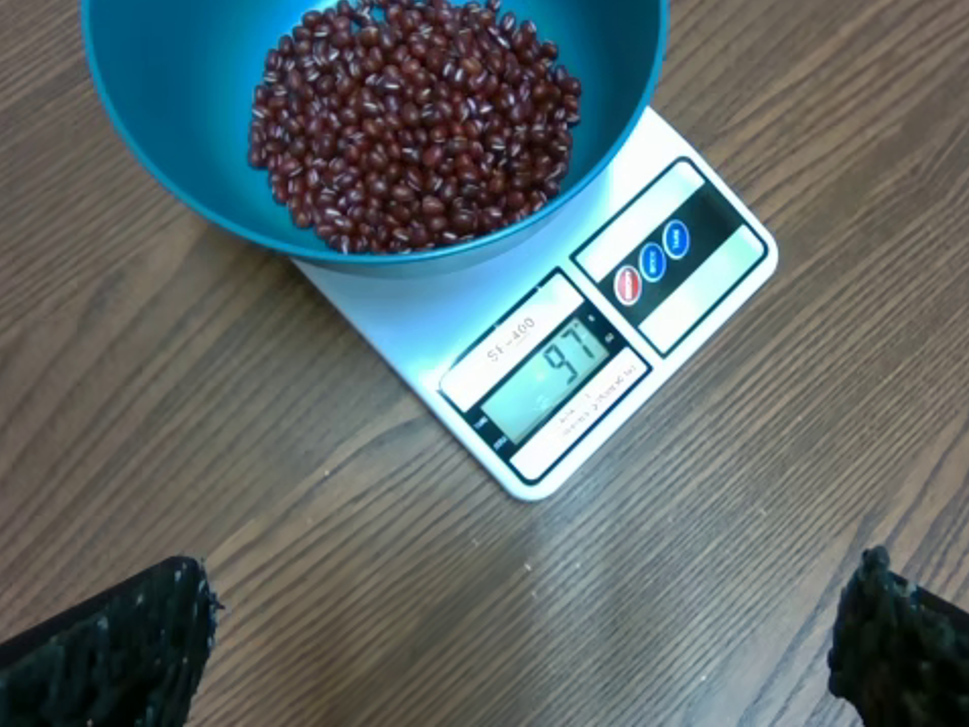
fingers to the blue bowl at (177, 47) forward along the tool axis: 17 centimeters
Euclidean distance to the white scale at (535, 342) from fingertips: 17 centimeters
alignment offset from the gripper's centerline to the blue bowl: left: 12 centimeters, then up: 7 centimeters
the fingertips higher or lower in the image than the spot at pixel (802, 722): higher
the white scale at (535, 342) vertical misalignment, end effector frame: down: 3 centimeters
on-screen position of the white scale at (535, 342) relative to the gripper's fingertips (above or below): above
